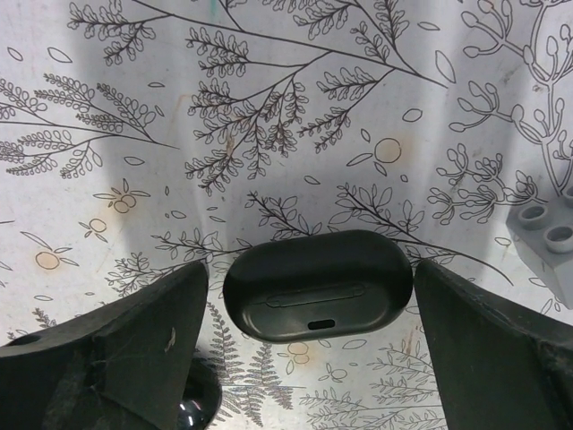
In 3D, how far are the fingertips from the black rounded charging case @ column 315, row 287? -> Around 20 mm to the black rounded charging case @ column 315, row 287.
